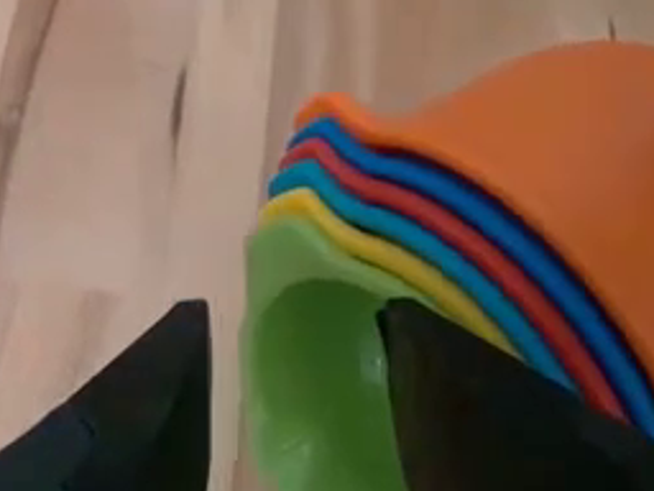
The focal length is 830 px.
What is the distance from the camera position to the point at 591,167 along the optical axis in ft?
0.35

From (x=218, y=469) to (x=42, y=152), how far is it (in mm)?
83

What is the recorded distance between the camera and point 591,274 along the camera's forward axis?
102 millimetres

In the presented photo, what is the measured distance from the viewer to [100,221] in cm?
18.5

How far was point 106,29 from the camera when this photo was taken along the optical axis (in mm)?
202

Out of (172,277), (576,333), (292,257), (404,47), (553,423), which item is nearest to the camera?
(553,423)

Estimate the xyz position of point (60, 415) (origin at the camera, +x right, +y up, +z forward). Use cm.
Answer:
(-2.3, -1.5, 7.1)

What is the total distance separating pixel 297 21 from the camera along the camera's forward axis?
20.9 cm

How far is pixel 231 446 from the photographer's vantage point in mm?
171

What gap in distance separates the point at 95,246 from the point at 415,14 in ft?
0.33

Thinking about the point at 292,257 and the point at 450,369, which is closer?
the point at 450,369

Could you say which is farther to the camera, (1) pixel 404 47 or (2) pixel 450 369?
(1) pixel 404 47

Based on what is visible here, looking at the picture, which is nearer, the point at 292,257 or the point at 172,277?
the point at 292,257

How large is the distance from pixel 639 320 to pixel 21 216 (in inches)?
5.25

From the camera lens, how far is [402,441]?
104mm

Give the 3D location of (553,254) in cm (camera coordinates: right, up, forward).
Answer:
(2.7, -0.1, 10.4)

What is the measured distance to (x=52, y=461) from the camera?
0.06 metres

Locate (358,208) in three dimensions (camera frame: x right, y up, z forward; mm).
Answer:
(4, 5, 116)

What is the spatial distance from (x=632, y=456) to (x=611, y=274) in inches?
1.44

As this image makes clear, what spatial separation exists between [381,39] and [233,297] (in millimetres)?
77

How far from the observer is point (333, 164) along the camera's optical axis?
119 mm

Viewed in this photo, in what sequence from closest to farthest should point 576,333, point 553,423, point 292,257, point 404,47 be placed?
point 553,423
point 576,333
point 292,257
point 404,47

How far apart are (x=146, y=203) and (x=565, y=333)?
0.11 metres
